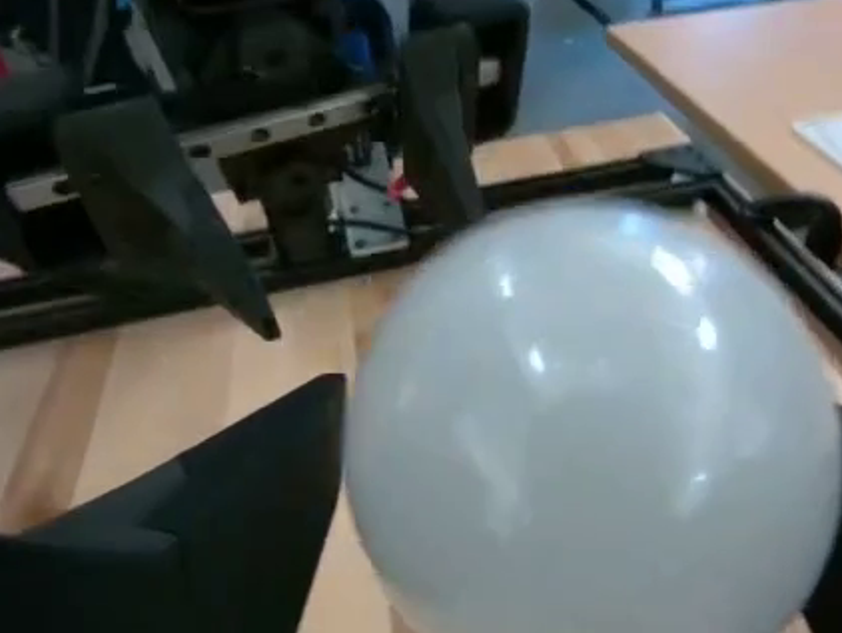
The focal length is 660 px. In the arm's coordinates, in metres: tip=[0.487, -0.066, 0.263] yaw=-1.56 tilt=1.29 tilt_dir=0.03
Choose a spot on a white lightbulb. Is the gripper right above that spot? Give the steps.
White lightbulb: pixel (589, 414)
Going straight down, the gripper lands at: (559, 401)
Error right in the image ≈ 0.002 m
Error up in the image ≈ -0.029 m
Image right, in the arm's axes = (cos(yaw), sin(yaw)) = (cos(-1.56), sin(-1.56)) = (0.011, -1.000)
Image up, in the arm's axes = (-sin(yaw), cos(yaw)) = (1.000, 0.011)
Move = error right · image right + error up · image up = 0.002 · (0.011, -1.000) + (-0.029) · (1.000, 0.011) = (-0.029, -0.002) m
Goal = tip + move = (0.487, -0.066) + (-0.029, -0.002) = (0.458, -0.068) m
Distance to move = √((-0.029)² + (-0.002)²) = 0.029 m
Lined up (within 0.02 m)? 0.029 ≥ 0.02, so no
